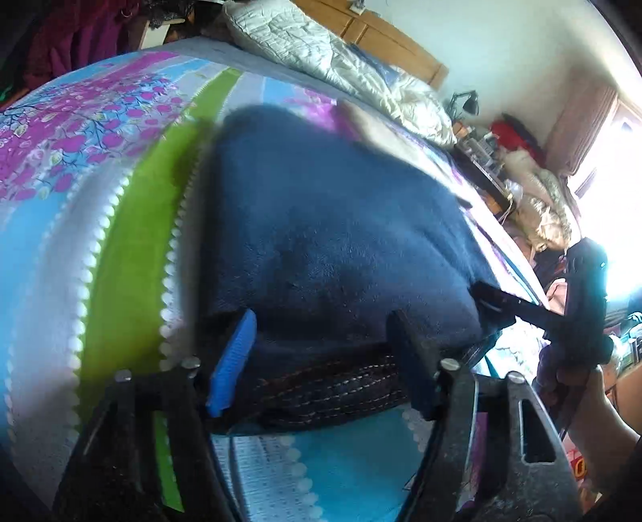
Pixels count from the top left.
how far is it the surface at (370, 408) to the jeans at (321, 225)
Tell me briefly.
Straight line: 4.5 in.

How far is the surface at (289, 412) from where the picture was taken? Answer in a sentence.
The depth is 3.5 in.

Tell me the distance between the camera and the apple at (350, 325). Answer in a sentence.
There isn't an apple in this view.

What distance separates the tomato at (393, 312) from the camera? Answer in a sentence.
I don't see any tomato in this image.

